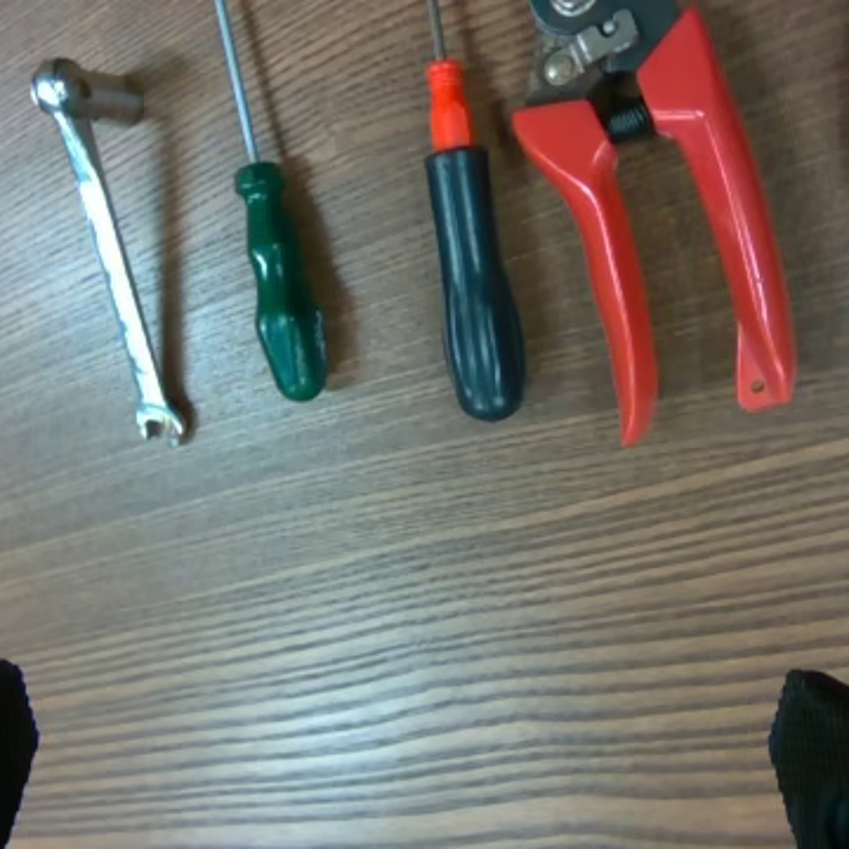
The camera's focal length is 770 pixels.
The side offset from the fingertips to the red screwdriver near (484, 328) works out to 2.2 centimetres right.
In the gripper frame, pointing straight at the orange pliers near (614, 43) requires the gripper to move up.
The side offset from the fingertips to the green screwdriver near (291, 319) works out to 3.4 centimetres left.
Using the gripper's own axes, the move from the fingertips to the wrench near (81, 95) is 9.7 centimetres left, 6.6 centimetres up and 17.5 centimetres forward.
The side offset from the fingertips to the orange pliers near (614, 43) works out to 5.2 centimetres right.
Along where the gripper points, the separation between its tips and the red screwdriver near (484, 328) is 13.1 centimetres.
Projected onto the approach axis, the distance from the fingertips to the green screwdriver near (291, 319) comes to 15.1 centimetres.
